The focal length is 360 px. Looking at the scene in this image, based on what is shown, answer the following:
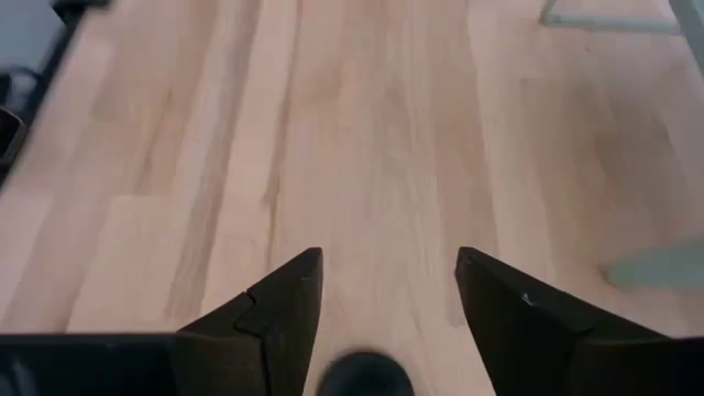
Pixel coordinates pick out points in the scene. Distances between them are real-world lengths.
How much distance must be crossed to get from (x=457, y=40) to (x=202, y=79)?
0.280 metres

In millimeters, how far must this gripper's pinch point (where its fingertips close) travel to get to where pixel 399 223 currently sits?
205

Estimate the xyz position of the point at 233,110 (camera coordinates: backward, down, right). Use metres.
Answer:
(-0.355, -0.089, -0.123)

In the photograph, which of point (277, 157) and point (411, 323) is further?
point (277, 157)

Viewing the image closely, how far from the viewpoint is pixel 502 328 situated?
0.080m

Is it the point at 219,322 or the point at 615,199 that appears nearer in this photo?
the point at 219,322

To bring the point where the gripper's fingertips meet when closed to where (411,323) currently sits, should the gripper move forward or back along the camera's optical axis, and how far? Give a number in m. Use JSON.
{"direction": "forward", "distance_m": 0.171}

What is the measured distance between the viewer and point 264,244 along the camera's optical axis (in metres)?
0.302

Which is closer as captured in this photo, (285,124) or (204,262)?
(204,262)

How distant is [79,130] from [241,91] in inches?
6.21

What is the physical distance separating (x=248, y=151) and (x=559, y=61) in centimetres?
34.8

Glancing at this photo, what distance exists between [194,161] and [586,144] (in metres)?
0.379

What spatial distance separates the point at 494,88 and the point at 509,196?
124 mm

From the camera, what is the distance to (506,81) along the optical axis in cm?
37.9

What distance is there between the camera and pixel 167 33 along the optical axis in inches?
15.54

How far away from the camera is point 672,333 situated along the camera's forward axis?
28.1 cm

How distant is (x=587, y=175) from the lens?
336mm

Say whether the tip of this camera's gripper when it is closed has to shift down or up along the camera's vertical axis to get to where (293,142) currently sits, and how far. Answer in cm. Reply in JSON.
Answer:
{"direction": "up", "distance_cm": 7.3}

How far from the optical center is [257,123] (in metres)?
0.350

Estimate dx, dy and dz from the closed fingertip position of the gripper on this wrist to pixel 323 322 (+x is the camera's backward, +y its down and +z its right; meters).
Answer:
(-0.170, 0.078, -0.036)

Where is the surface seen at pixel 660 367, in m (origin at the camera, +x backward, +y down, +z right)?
(-0.043, 0.021, 0.037)

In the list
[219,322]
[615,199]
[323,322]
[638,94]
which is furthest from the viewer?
[638,94]

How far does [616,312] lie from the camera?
11.26 inches

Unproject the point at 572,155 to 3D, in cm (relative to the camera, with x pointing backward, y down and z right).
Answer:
(-34.4, -4.3, 20.9)

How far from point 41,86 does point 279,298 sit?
445 millimetres

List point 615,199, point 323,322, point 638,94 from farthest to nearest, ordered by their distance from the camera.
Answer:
point 638,94, point 615,199, point 323,322

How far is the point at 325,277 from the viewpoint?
29.3 cm
